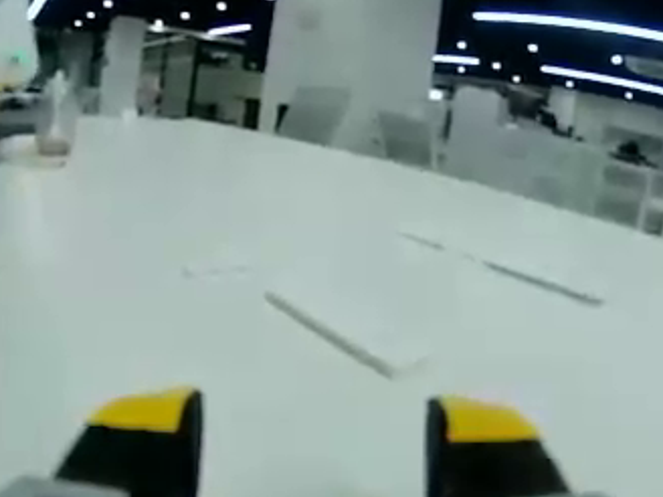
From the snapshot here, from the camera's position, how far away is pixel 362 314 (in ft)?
0.925

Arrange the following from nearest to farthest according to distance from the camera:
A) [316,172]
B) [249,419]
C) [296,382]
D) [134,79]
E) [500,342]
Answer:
[249,419] < [296,382] < [500,342] < [316,172] < [134,79]

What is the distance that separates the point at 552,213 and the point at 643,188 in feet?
4.581

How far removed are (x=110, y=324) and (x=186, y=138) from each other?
0.998 m

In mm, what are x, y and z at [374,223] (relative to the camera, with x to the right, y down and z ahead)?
(54, -31, 523)

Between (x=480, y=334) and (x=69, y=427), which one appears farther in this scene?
(x=480, y=334)

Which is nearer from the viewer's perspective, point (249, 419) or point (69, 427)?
point (69, 427)

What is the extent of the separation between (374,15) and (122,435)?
131.98 inches

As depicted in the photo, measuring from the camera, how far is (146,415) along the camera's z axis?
0.296 ft

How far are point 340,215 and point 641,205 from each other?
1954mm

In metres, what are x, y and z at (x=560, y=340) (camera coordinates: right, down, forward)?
(0.167, 0.071, 0.274)

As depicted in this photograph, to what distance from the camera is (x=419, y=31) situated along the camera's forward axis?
3270 millimetres

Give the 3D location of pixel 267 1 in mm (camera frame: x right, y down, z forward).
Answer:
(-802, -3194, 4787)

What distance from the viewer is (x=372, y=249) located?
420mm

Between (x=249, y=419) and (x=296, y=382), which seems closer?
(x=249, y=419)

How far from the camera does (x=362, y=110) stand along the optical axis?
309.4 cm

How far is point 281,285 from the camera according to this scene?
305mm

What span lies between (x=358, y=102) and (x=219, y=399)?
310.8 cm

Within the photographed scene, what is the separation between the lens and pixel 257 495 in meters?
0.130

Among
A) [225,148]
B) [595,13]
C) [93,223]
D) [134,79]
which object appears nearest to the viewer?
[93,223]

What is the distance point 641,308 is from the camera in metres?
0.344

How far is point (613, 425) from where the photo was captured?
178 millimetres

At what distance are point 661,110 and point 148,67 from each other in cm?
747.8
